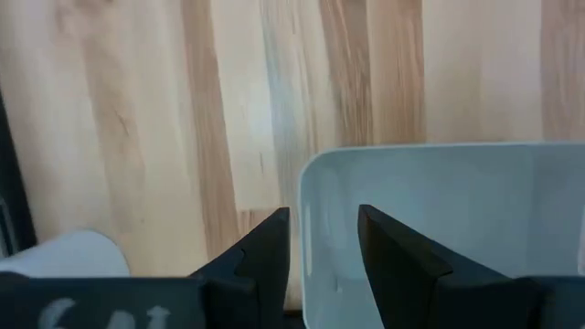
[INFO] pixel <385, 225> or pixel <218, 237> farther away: Pixel <218, 237>
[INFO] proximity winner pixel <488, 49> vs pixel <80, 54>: Pixel <488, 49>
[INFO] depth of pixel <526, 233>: 10.0 in
